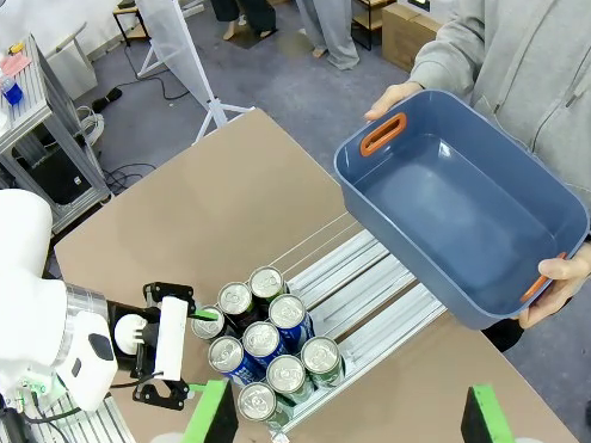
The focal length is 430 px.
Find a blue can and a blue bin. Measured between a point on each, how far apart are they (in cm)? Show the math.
Blue can: pixel (288, 313), depth ≈ 59.4 cm
Blue bin: pixel (468, 209), depth ≈ 57.4 cm
Difference in the image plane ≈ 28.9 cm
Depth difference = 59.4 - 57.4 = 2.0 cm
Distance = √(difference in the image plane² + depth difference²) = √(28.9² + 2.0²) = 29.0 cm
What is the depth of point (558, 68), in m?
0.45
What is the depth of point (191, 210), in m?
0.85
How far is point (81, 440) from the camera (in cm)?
78.2
